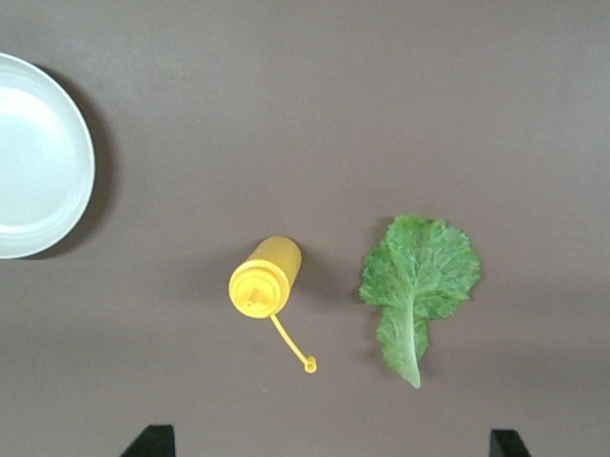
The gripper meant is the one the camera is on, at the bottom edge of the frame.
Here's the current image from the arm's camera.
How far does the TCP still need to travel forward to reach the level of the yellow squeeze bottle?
About 250 mm
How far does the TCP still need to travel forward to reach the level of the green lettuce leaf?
About 382 mm
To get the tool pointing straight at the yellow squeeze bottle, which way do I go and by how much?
71 mm left and 4 mm up
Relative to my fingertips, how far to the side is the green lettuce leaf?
65 mm right
